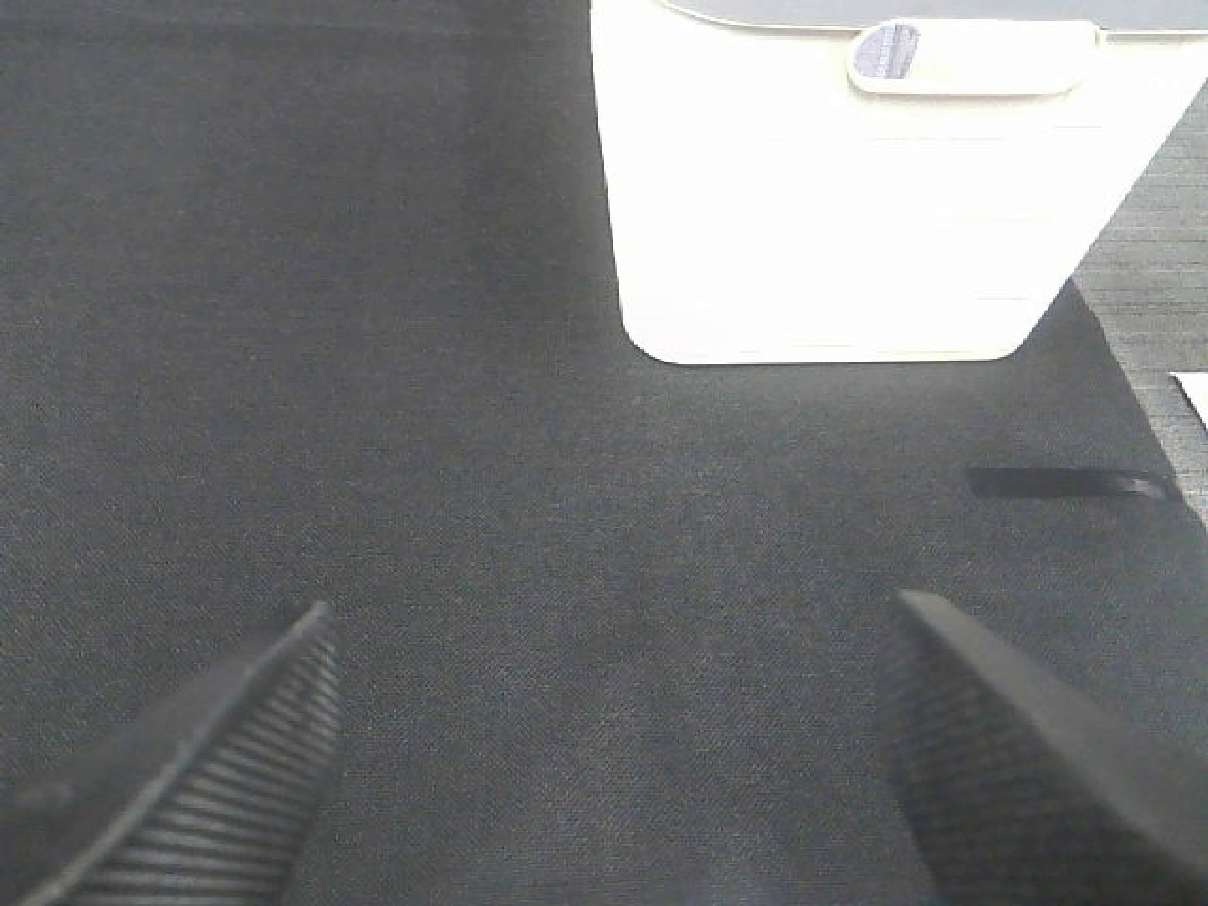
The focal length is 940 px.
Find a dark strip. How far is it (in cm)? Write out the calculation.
Position in the image: (1057, 482)
Endpoints: (969, 482), (1174, 484)
Span in pixels = √((1174 - 969)² + (484 - 482)²) = 205 px
Actual span ≈ 9.5 cm
Distance from the camera = focal length × actual span / span in pixels = 940 × 9.5 / 205 = 43.6 cm
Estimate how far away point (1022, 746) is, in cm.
8.4
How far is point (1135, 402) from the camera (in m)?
0.47
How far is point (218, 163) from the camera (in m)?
0.56
